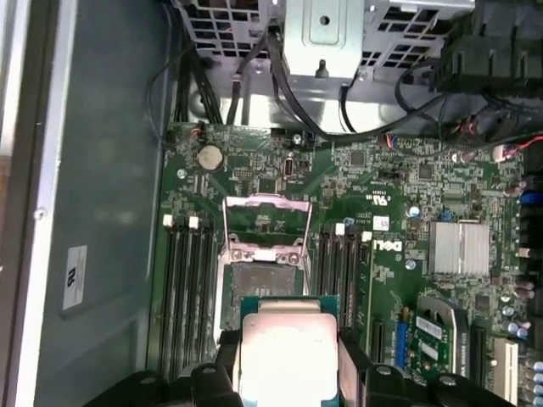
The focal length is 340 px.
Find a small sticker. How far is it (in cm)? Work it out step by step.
Location: (74, 281)
Opposite edges: (71, 307), (77, 247)
Span in the image = sqrt((77 - 71)^2 + (307 - 247)^2) = 60 px
True span ≈ 3.0 cm
Distance from the camera = focal length * true span / span in the image = 340 * 3.0 / 60 = 17.0 cm
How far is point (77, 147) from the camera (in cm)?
15.8
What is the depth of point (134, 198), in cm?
23.4
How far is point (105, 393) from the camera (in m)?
0.095
